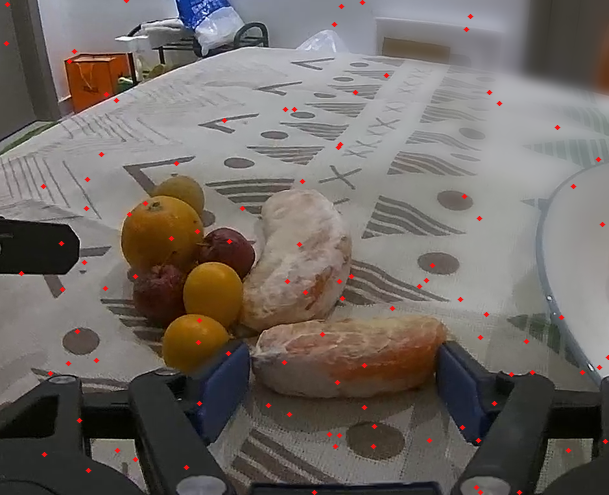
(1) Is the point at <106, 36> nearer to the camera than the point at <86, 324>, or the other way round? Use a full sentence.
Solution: Of the point at <86, 324> and the point at <106, 36>, the shallower in depth is the point at <86, 324>.
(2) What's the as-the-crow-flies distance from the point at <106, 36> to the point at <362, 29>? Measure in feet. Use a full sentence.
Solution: A string stretched from the point at <106, 36> to the point at <362, 29> would measure 4.7ft.
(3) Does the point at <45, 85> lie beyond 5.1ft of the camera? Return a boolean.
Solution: True
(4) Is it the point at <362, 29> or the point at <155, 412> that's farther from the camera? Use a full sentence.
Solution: When the point at <362, 29> and the point at <155, 412> are compared by camera distance, the farther is the point at <362, 29>.
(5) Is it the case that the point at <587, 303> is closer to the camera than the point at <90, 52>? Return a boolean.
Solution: True
